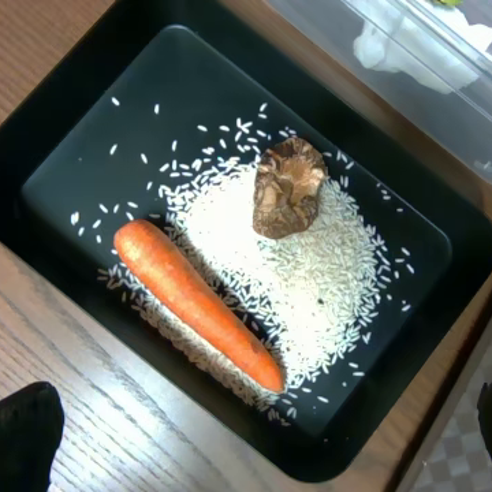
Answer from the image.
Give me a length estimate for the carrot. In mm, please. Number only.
128
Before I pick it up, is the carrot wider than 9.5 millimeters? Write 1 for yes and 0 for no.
1
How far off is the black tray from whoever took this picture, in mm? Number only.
296
